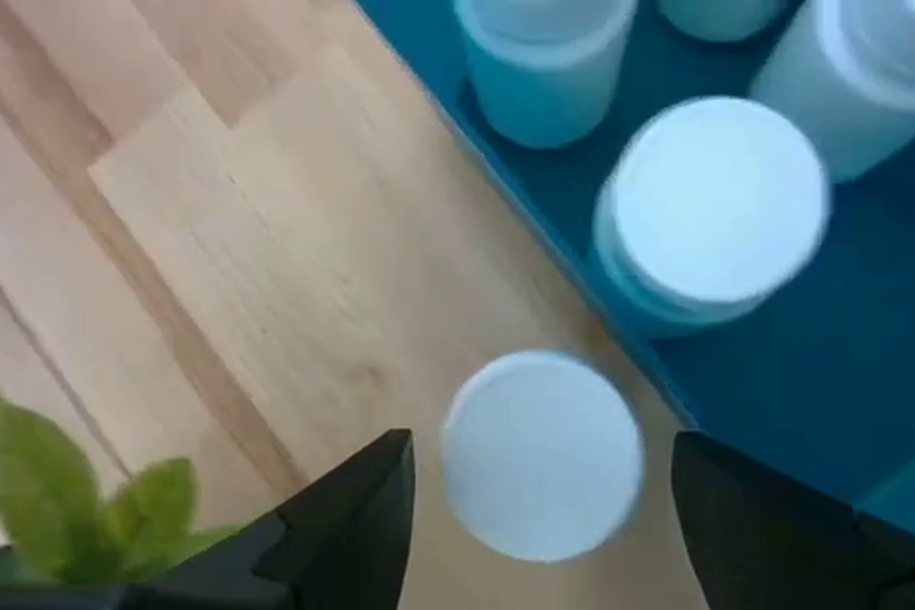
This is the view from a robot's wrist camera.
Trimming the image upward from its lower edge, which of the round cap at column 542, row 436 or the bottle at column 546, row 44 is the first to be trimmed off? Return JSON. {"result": "the round cap"}
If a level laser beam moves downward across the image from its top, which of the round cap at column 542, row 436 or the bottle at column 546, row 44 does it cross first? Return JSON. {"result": "the bottle"}
